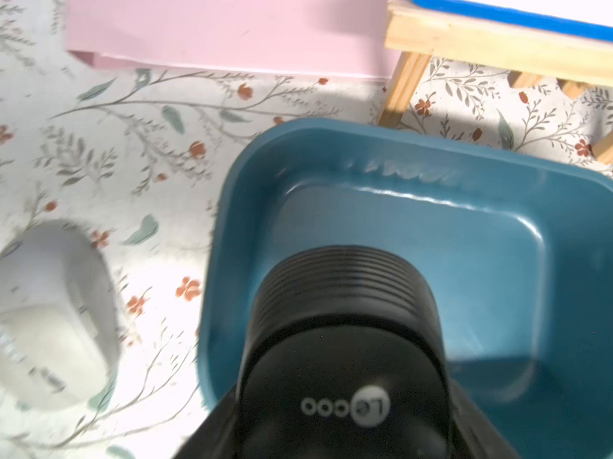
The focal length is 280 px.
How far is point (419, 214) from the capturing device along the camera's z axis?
8.01 inches

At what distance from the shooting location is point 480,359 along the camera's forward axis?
19.7 cm

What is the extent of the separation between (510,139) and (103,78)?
30.7 cm

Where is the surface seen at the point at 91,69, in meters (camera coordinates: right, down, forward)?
(-0.149, -0.106, 0.221)

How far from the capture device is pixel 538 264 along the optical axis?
0.199 m

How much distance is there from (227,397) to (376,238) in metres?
0.145

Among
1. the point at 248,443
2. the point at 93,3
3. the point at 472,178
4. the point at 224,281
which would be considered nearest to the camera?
the point at 248,443

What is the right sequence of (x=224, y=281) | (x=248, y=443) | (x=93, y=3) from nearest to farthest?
(x=248, y=443), (x=224, y=281), (x=93, y=3)

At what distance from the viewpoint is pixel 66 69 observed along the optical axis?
0.728ft

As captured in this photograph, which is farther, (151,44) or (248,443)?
(151,44)

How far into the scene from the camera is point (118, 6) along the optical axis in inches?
8.07

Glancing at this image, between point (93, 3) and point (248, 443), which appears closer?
point (248, 443)

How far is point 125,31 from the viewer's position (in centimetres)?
20.5

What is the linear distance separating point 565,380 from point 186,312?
0.261m

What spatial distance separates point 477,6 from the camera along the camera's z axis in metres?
0.126

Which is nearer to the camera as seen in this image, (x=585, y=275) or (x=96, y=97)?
(x=585, y=275)

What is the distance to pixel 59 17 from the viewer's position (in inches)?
8.82

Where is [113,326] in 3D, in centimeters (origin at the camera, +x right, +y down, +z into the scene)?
(-12.8, 6.1, 20.6)

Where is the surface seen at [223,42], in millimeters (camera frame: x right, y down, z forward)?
(-57, -123, 208)

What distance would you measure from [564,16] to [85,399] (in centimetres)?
33.4

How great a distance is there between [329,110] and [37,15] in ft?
0.695

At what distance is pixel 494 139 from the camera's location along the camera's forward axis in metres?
0.208
